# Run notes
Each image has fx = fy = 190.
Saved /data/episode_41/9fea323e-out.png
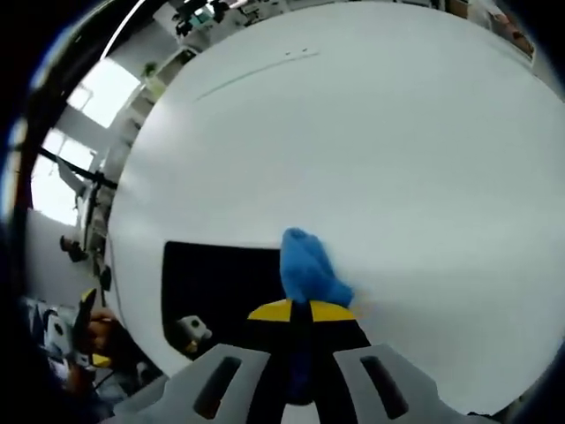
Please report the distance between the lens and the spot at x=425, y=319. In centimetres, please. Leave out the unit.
10.3
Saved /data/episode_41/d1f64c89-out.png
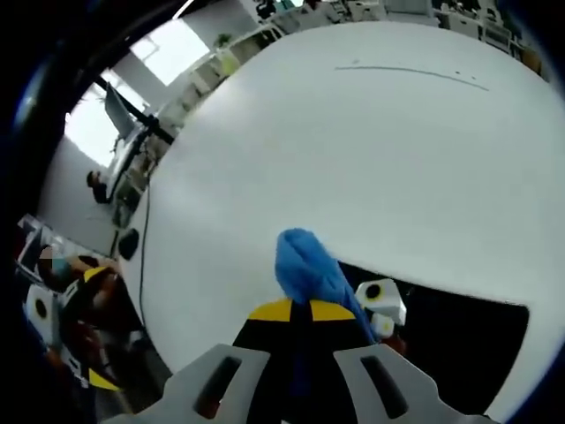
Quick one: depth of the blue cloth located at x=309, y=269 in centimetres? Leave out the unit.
11.2
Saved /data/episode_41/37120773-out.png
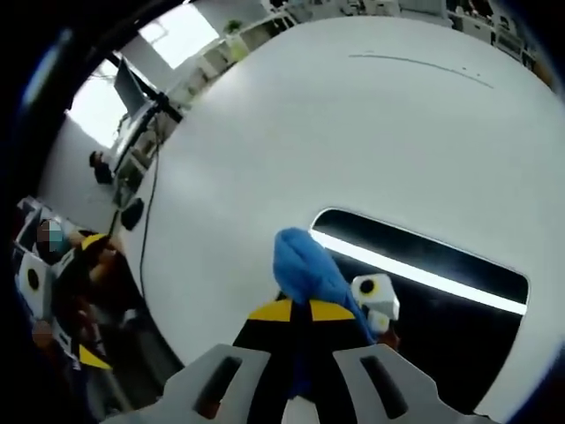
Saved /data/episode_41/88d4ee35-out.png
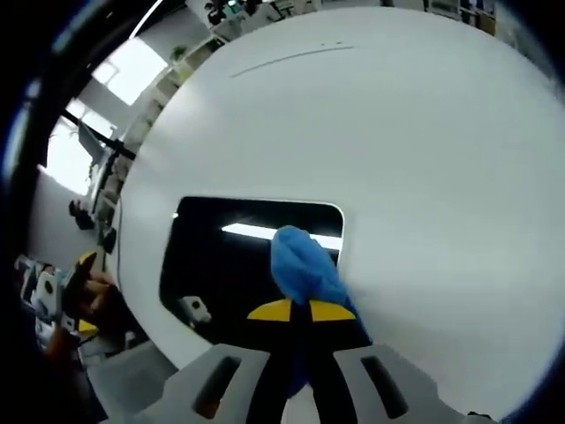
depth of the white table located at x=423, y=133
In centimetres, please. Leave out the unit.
13.8
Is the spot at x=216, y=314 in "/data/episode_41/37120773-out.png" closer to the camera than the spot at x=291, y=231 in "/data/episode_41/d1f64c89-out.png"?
no
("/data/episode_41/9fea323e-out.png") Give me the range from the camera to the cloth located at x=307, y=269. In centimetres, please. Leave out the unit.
10.7
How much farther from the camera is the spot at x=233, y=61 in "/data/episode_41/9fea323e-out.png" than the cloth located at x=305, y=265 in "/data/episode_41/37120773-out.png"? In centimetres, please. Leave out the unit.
23.6
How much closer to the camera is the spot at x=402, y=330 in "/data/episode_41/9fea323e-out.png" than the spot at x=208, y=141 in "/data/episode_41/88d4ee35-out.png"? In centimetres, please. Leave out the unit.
16.0
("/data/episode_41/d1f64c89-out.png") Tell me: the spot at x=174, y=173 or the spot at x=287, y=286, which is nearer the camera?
spot at x=287, y=286
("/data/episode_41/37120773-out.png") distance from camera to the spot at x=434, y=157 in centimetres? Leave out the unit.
13.5
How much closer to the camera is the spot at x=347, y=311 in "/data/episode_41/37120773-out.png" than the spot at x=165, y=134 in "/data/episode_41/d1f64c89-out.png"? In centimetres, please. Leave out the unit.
53.3
